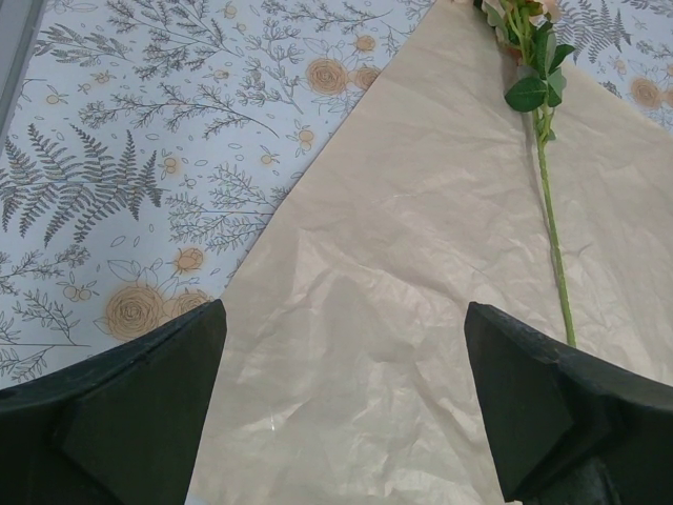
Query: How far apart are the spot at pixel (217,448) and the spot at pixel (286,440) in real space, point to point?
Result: Best guess: 4.9cm.
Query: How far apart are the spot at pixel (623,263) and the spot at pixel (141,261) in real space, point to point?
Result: Best guess: 43.2cm.
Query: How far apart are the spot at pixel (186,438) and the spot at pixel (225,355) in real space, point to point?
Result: Best guess: 23.3cm.
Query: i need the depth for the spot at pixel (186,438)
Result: Roughly 11.7cm from the viewpoint.
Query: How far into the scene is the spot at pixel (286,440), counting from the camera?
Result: 32.2cm from the camera.
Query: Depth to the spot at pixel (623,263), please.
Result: It's about 42.3cm away.
